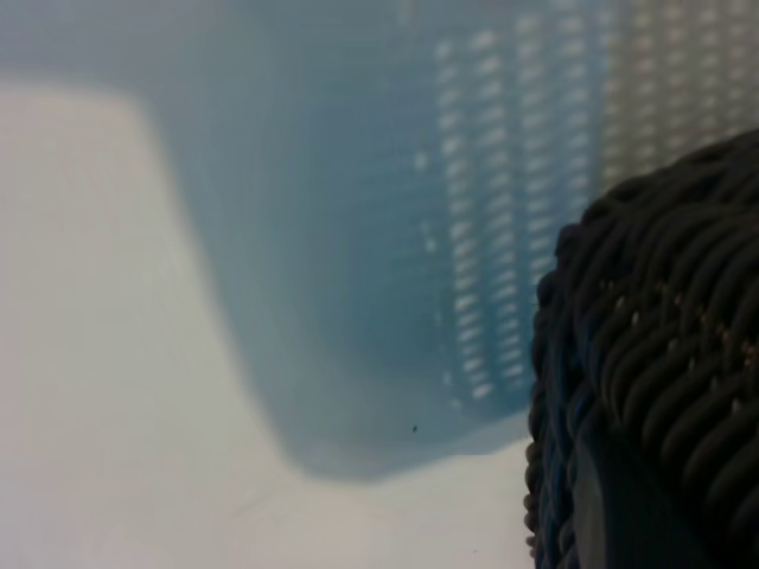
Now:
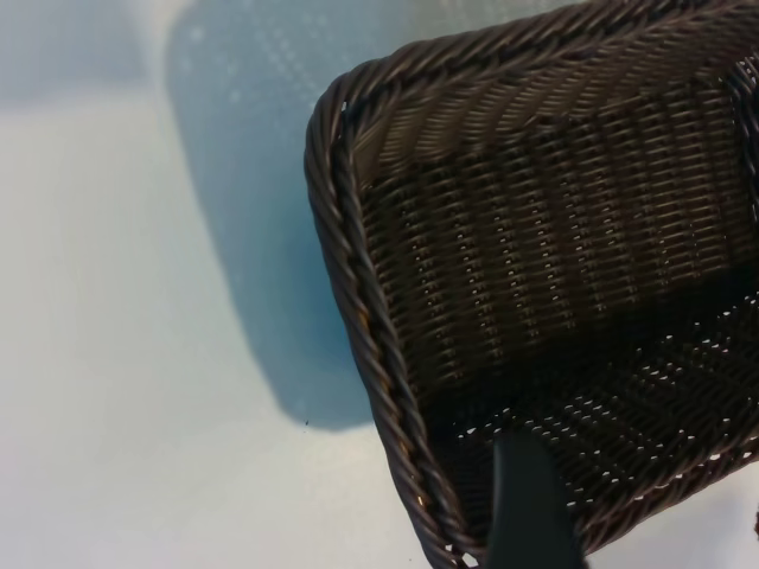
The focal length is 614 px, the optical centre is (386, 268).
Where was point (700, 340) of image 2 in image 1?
out of view
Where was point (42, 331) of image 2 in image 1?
[28, 340]
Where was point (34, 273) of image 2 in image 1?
[23, 255]
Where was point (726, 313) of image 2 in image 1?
out of view
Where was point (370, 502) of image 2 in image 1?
[419, 535]
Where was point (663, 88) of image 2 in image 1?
out of view
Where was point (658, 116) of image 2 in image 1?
out of view
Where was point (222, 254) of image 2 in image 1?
[320, 247]
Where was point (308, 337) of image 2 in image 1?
[405, 361]
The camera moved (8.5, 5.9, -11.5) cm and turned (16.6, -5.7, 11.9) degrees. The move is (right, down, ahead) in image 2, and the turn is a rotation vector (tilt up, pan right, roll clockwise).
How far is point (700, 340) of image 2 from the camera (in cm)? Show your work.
Same point in image 1: out of view, so can't triangulate
Estimated depth ≈ 37.0 cm
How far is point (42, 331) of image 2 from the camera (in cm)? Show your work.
Same point in image 1: (28, 340)
Lens distortion: small
With the camera's turn undone = (28, 340) rotated by (-16.6, 5.7, -11.9) degrees = (118, 594)
Parallax in y = 594 - 331 = 263 px
Pixels from centre = 594 - 268 = 326 px
Depth = (focal length * move down - pixels from centre * move ahead) / parallax = (614 * 5.9 - 326 * (-11.5)) / 263 = (3622.6 - (-3749)) / 263 = 7371.6 / 263 = 28.0 cm
